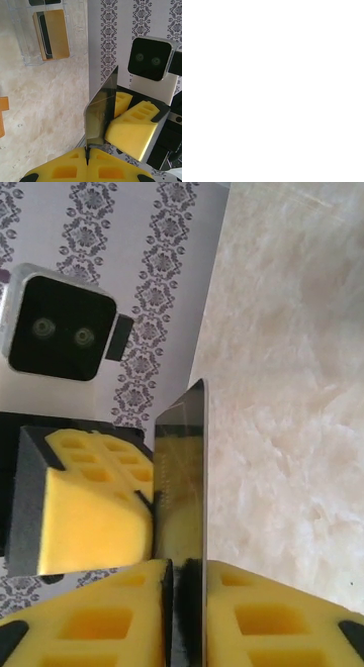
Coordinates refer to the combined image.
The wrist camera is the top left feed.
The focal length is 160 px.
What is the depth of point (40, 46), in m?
0.308
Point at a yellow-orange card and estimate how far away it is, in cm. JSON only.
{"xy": [56, 35], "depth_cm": 30.4}
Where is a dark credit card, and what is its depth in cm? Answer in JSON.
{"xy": [101, 113], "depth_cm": 10.2}
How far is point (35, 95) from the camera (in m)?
0.352
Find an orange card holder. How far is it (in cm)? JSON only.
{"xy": [0, 124], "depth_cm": 24.7}
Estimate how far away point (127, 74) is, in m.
0.706
